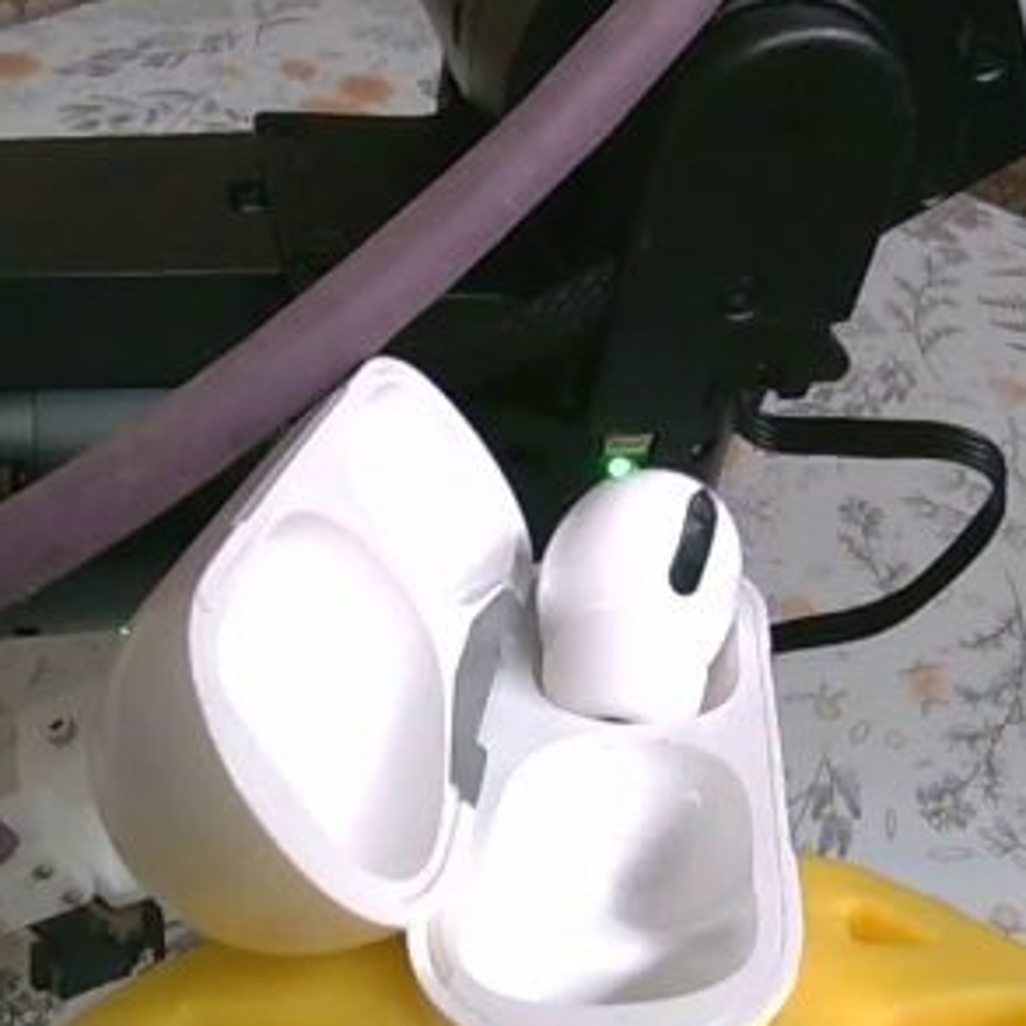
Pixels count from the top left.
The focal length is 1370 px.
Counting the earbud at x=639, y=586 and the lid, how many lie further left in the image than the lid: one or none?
none

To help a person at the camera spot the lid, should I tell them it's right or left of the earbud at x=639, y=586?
left

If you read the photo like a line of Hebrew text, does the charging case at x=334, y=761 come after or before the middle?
after

